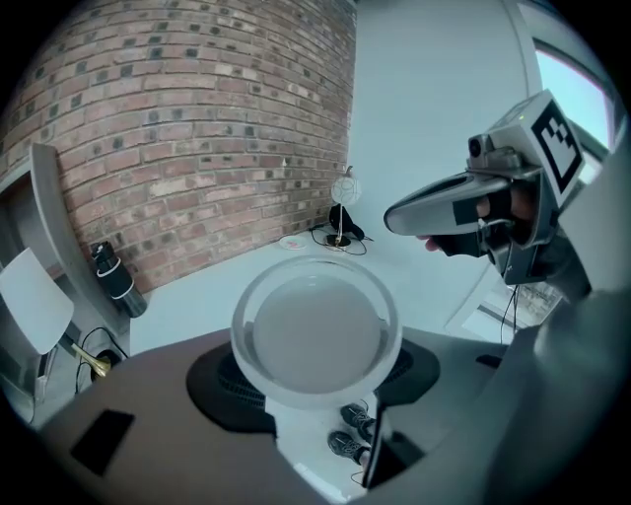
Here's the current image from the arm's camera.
more distant of the spot at pixel (238, 225) / the spot at pixel (370, 123): spot at pixel (370, 123)
the spot at pixel (246, 143) camera distance (centimeters): 46.1
the spot at pixel (409, 142) distance from lens (centimeters): 63.8
est. distance the spot at pixel (246, 143) to the spot at pixel (409, 142) (centimeters): 83.3
the spot at pixel (236, 269) observed depth (centimeters): 55.7
